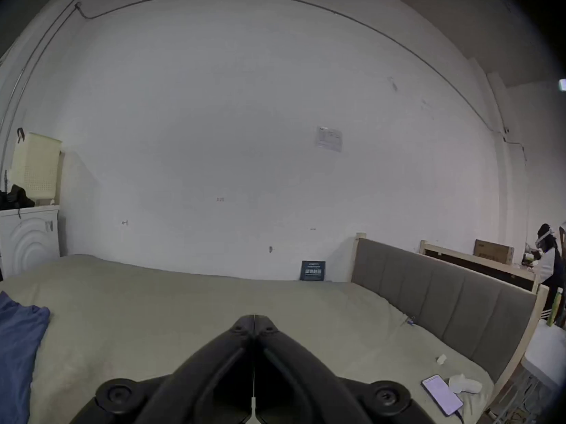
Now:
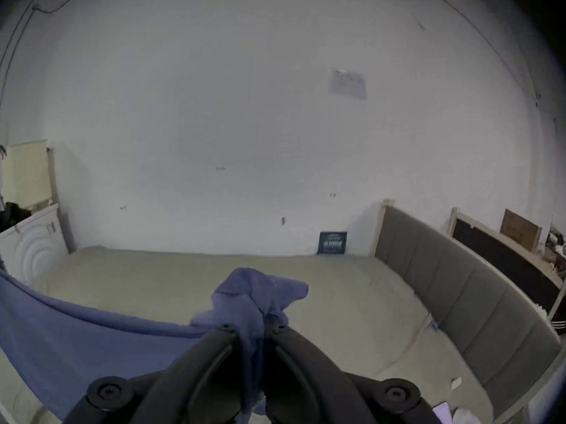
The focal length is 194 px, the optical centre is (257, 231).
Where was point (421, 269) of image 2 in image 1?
[390, 278]
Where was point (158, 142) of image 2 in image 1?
[172, 170]
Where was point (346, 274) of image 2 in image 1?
[326, 293]
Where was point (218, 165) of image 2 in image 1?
[220, 196]
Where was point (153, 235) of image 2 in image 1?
[153, 251]
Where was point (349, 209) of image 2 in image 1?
[327, 241]
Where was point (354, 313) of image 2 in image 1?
[336, 317]
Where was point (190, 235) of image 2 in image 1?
[188, 255]
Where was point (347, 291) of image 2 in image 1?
[328, 303]
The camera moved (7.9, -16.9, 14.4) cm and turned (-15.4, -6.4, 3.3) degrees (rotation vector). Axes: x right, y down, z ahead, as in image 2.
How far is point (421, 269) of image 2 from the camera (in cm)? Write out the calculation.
Same point in image 1: (390, 278)
Lens distortion: too large to triangulate
Depth by eye: about 59.4 cm
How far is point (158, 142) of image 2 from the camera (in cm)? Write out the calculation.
Same point in image 1: (172, 170)
Lens distortion: too large to triangulate
Depth by eye: about 85.9 cm
